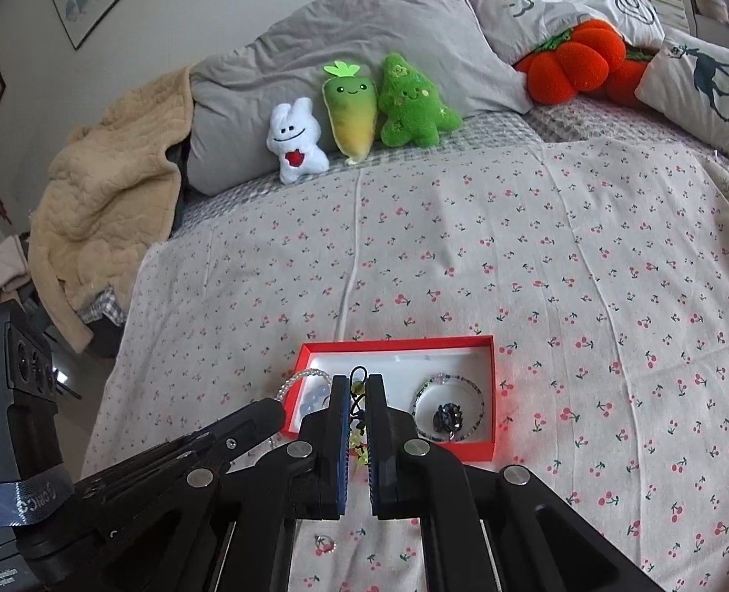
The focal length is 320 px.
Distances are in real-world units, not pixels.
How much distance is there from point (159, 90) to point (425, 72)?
953 mm

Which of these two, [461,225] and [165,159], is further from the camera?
[165,159]

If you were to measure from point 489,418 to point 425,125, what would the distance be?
0.555 meters

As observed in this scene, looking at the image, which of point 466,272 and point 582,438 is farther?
point 466,272

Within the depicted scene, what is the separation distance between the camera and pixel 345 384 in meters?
0.116

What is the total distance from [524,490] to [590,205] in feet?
1.415

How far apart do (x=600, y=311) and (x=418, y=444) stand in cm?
29.9

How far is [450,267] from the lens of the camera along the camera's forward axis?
1.250ft

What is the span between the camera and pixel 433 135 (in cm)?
58.6

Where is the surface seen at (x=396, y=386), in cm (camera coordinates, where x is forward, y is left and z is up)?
(27.7, -2.8, -7.9)

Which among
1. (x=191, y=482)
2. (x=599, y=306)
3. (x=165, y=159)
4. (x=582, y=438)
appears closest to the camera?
(x=191, y=482)

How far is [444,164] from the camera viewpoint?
0.471 meters

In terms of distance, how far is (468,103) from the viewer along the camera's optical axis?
61.4 cm

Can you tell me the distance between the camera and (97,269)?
0.796m

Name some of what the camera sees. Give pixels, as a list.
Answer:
- thin multicolored bead bracelet (481, 401)

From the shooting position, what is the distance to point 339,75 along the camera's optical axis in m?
0.575

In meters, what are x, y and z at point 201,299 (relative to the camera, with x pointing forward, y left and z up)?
(0.544, 0.300, -0.005)

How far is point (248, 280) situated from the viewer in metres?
0.506
